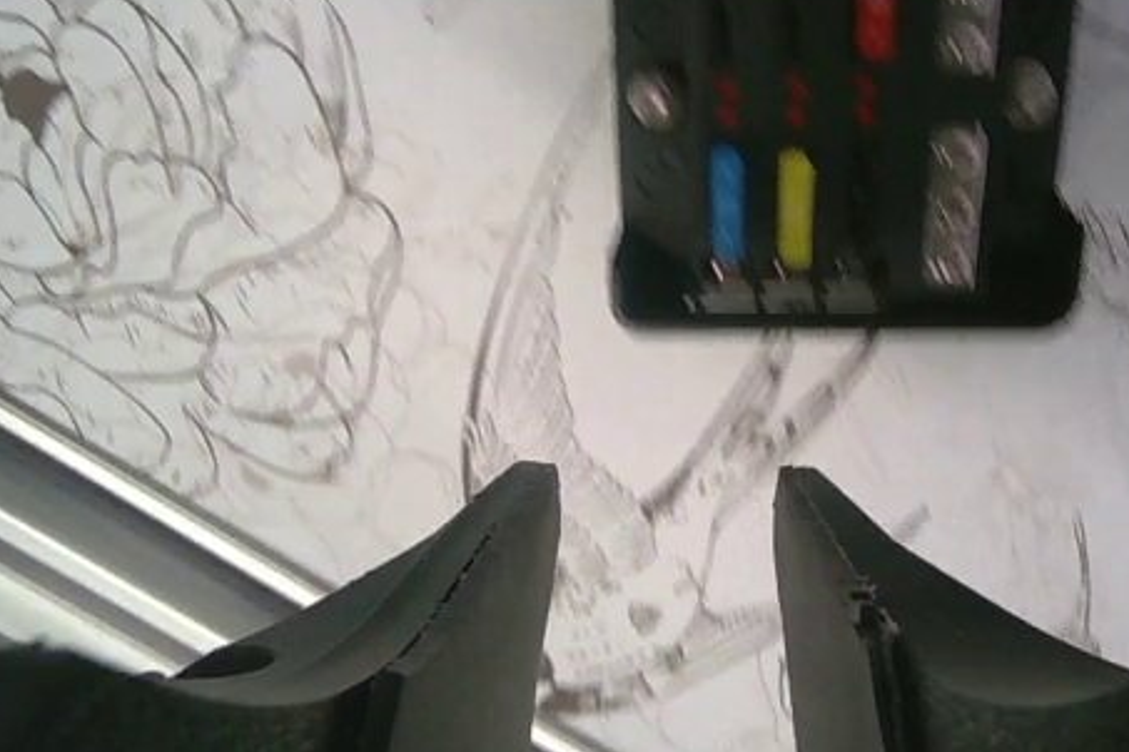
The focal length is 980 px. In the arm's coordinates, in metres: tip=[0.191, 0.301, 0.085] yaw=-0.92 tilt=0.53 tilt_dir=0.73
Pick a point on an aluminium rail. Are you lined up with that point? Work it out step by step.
Aluminium rail: pixel (23, 489)
Spot straight below the gripper: (675, 326)
Offset right in the picture ~ -0.171 m
Offset up in the picture ~ -0.047 m
Picture right, in the arm's axes = (cos(yaw), sin(yaw)) = (cos(-0.92), sin(-0.92)) = (0.606, -0.796)
Picture up, in the arm's axes = (-sin(yaw), cos(yaw)) = (0.796, 0.606)
Move = offset right * picture right + offset up * picture up = -0.171 * (0.606, -0.796) + (-0.047) * (0.796, 0.606) = (-0.141, 0.108) m
New position = tip + move = (0.191, 0.301) + (-0.141, 0.108) = (0.050, 0.409) m
Length of the move = sqrt((-0.141)**2 + 0.108**2) = 0.178 m
Lined up (within 0.02 m)? 0.178 >= 0.02, so no
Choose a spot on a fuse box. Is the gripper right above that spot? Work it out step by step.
Fuse box: pixel (863, 80)
Spot straight below the gripper: (675, 326)
Offset right in the picture ~ 0.036 m
Offset up in the picture ~ 0.056 m
Picture right, in the arm's axes = (cos(yaw), sin(yaw)) = (cos(-0.92), sin(-0.92)) = (0.606, -0.796)
Picture up, in the arm's axes = (-sin(yaw), cos(yaw)) = (0.796, 0.606)
Move = offset right * picture right + offset up * picture up = 0.036 * (0.606, -0.796) + 0.056 * (0.796, 0.606) = (0.066, 0.005) m
New position = tip + move = (0.191, 0.301) + (0.066, 0.005) = (0.257, 0.306) m
Length of the move = sqrt(0.066**2 + 0.005**2) = 0.066 m
Lined up (within 0.02 m)? 0.066 >= 0.02, so no
